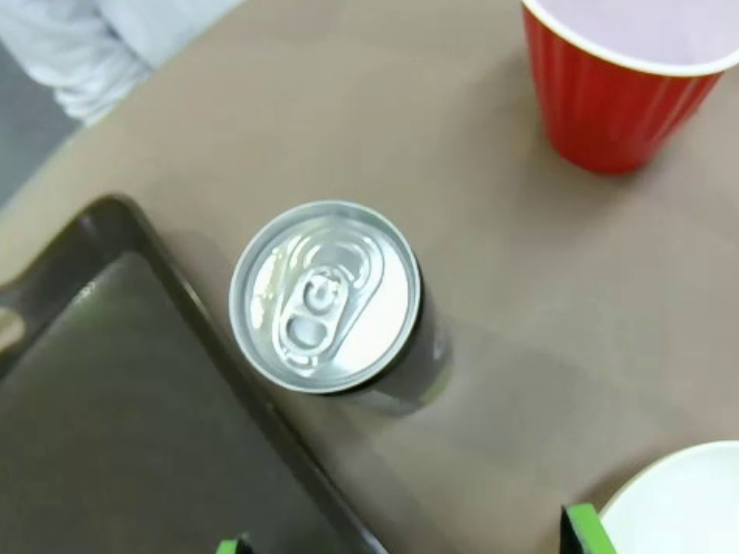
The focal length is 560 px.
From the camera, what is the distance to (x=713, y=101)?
0.872ft

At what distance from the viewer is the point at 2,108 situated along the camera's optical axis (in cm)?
139.1

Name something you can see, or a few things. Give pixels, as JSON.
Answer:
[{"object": "dark can", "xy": [327, 318]}]

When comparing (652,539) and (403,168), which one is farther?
(403,168)

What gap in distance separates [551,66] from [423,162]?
88mm

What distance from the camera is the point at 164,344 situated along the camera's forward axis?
0.25 metres

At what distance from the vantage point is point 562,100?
8.16 inches

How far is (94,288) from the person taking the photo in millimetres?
260

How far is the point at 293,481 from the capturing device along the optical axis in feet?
0.75

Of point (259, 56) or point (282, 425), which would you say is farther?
point (259, 56)

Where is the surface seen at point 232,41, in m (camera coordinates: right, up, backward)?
(-0.076, 0.132, -0.291)

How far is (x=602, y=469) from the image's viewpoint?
8.89 inches

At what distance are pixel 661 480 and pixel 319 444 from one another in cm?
14.7

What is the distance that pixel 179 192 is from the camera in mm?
270

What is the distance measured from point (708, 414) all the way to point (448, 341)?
131 mm

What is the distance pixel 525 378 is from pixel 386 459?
7.0cm

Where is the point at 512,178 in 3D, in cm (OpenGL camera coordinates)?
(6.8, 4.8, -26.1)
